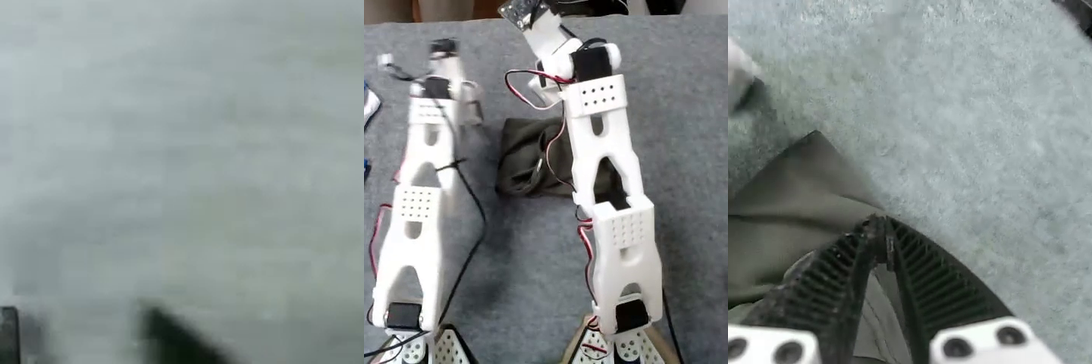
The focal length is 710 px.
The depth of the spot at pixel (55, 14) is 0.122 m.
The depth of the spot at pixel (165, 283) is 0.130 m.
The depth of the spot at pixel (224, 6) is 0.129 m.
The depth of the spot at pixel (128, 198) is 0.127 m.
